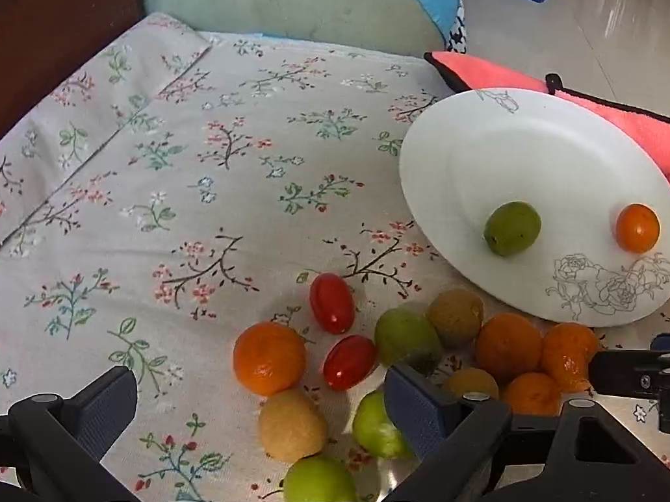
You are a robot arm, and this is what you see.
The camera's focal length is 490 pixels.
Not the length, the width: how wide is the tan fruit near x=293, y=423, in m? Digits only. 0.027
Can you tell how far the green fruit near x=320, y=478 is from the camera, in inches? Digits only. 6.4
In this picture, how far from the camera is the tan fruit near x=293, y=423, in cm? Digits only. 17.7
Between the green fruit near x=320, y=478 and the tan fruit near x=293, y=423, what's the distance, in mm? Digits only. 25
